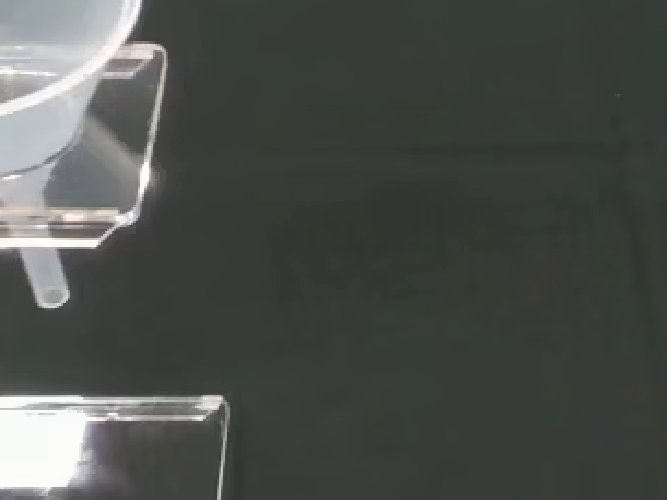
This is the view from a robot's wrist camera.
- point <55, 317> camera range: 58 cm
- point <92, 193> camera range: 36 cm
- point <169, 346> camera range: 57 cm
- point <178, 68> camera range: 70 cm
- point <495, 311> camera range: 57 cm
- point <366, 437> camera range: 53 cm
